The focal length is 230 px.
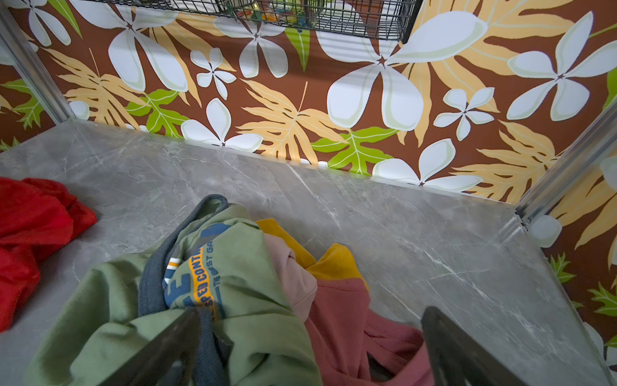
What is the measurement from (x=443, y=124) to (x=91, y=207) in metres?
0.675

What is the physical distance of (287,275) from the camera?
22.0cm

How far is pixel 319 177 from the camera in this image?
507 millimetres

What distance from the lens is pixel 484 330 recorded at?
1.007ft

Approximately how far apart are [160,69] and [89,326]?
51.8 cm

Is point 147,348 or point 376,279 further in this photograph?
point 376,279

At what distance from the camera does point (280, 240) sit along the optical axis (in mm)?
258

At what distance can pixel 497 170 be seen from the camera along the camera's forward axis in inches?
18.41

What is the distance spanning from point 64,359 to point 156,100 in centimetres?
57.1

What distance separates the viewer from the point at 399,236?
40.7cm

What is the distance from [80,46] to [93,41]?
0.047 m

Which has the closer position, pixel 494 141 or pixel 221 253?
pixel 221 253

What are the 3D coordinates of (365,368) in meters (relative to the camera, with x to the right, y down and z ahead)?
(0.056, 0.161, 0.222)

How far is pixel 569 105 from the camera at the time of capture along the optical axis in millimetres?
369

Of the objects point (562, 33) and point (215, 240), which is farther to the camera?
point (562, 33)

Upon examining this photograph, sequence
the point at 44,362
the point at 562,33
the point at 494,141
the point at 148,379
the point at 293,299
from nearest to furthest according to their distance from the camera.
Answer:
1. the point at 148,379
2. the point at 44,362
3. the point at 293,299
4. the point at 562,33
5. the point at 494,141

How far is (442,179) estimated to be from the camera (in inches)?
20.11

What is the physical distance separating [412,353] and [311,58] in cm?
45.8

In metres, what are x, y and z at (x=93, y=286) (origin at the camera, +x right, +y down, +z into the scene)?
(-0.173, 0.070, 0.183)

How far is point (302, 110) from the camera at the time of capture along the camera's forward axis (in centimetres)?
48.6

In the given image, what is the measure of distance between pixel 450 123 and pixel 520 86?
107mm

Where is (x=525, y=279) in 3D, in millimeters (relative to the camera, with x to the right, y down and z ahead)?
(351, 130, 361)

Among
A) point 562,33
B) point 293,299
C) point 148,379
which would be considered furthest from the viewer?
point 562,33
